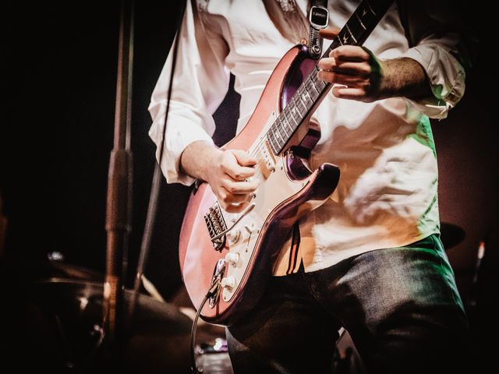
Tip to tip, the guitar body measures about forty-three centimetres.
